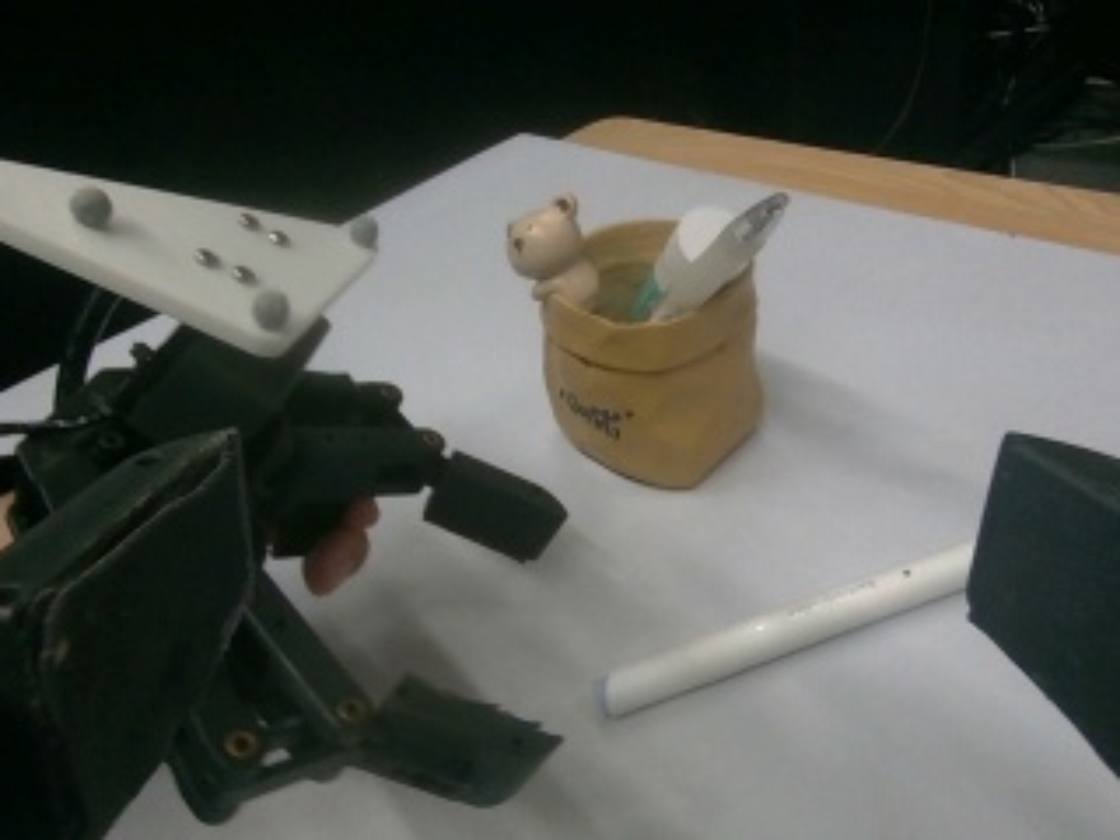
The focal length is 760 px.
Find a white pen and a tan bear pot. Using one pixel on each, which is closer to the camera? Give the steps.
White pen: at (932, 579), depth ≈ 22.3 cm
Tan bear pot: at (652, 383), depth ≈ 25.6 cm
Depths: 22.3 < 25.6
Answer: white pen
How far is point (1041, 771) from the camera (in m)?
0.187
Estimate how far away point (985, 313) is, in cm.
32.8
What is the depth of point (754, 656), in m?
0.221
